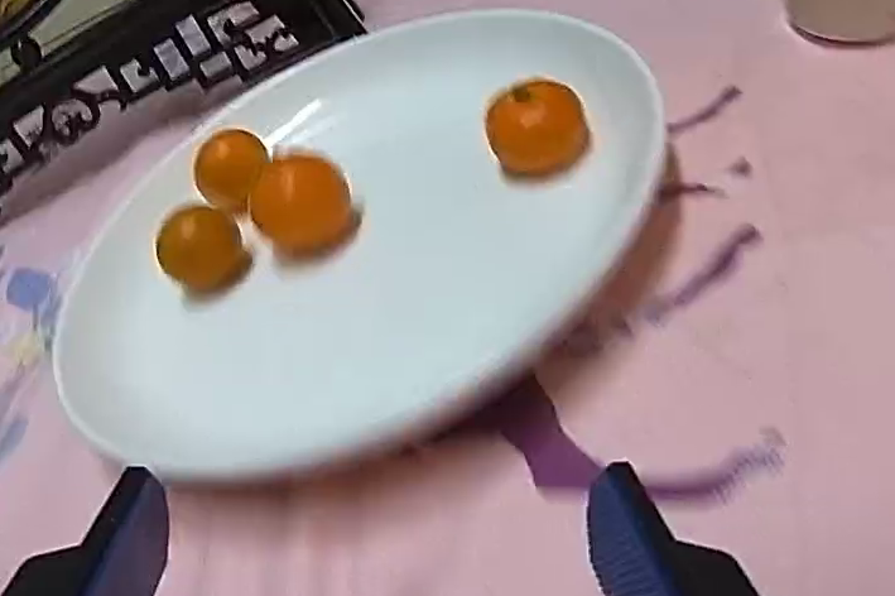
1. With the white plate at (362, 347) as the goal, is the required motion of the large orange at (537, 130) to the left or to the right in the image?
left
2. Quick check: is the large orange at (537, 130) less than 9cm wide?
yes
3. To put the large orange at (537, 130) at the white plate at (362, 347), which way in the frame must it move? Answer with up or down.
down
